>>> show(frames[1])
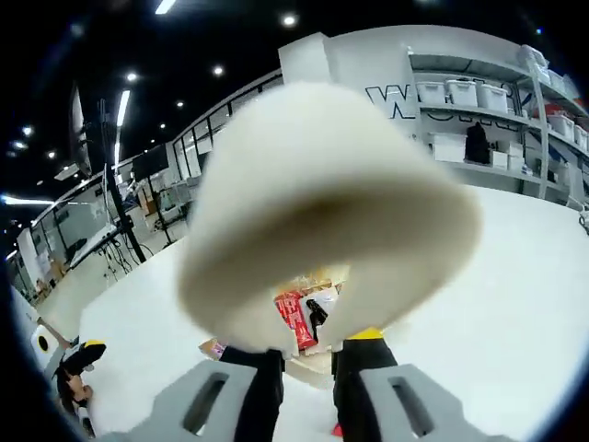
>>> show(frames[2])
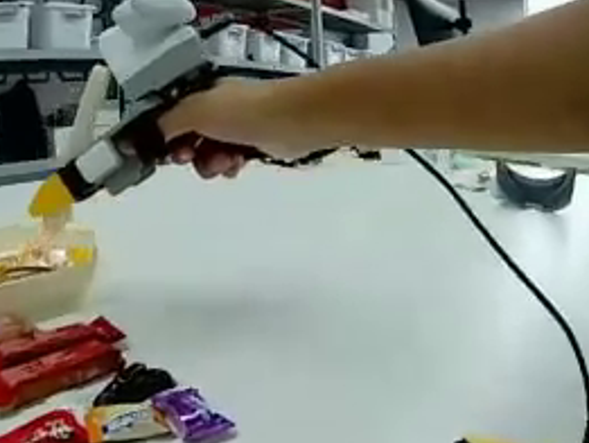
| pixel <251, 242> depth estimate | 2 ft |
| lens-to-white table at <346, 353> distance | 1 ft |
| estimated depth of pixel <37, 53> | 6 ft |
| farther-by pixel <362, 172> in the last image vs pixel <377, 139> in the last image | 3 ft |
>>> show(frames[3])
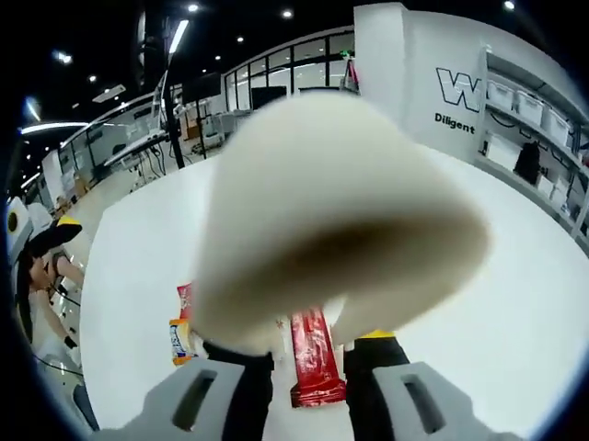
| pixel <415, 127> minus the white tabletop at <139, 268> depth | 6 ft |
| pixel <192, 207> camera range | 1 ft |
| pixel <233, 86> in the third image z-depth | 14 ft |
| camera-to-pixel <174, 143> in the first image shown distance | 15 ft |
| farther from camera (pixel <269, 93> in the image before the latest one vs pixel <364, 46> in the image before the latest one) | Pixel <364, 46> in the image before the latest one |
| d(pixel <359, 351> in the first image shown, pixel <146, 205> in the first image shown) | 19 ft |
